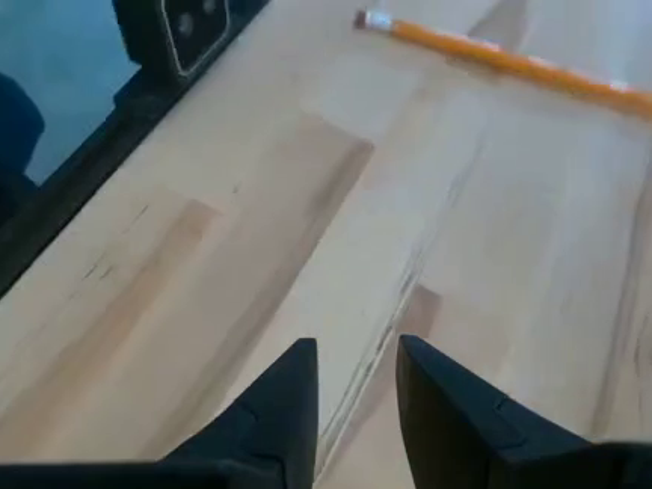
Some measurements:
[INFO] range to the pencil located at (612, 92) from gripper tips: 24.3 centimetres
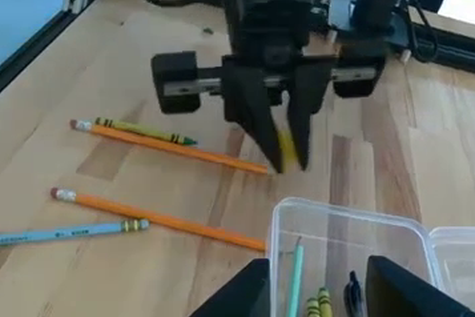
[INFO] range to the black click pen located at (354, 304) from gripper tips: 21.9 centimetres
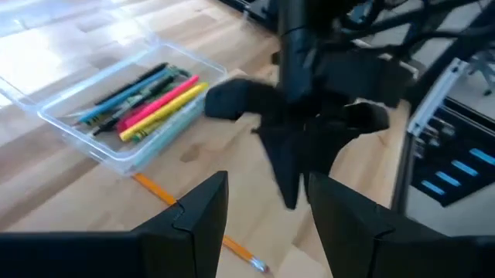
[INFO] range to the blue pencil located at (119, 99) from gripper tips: 28.5 centimetres
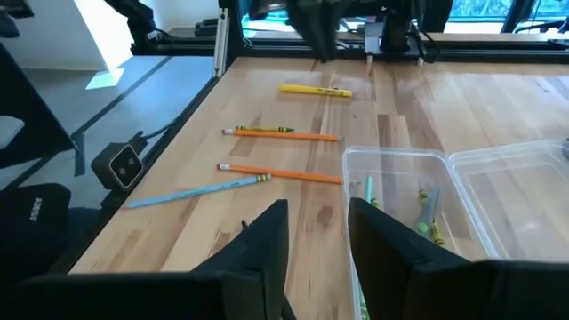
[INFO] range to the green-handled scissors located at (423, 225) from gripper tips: 23.2 centimetres
